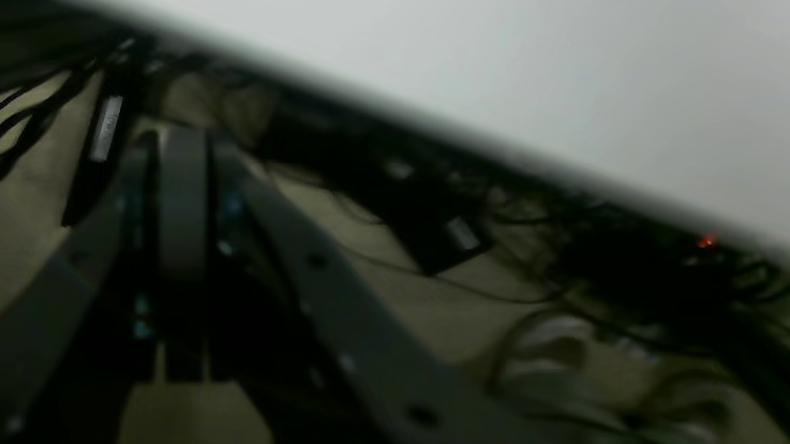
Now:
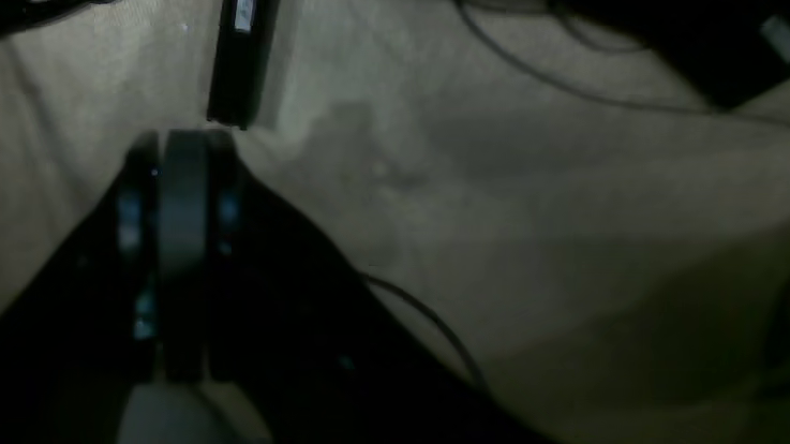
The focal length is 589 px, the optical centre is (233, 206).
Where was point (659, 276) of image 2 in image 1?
hidden
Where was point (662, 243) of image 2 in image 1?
hidden
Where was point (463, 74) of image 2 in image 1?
hidden
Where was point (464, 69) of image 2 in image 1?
hidden
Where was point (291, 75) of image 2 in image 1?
hidden
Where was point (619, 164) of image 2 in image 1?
hidden
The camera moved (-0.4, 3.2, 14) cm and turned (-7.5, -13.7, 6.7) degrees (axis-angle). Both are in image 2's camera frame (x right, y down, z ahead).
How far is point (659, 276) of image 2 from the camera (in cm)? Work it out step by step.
Same point in image 1: hidden, so can't triangulate
Depth by eye ≈ 51.0 cm
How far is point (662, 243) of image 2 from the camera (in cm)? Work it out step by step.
Same point in image 1: hidden, so can't triangulate
Depth by eye ≈ 49.8 cm
